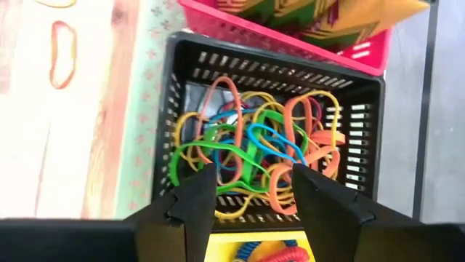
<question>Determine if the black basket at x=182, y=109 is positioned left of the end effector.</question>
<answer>Yes.</answer>
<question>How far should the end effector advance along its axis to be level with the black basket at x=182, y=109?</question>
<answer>About 74 millimetres, forward only.</answer>
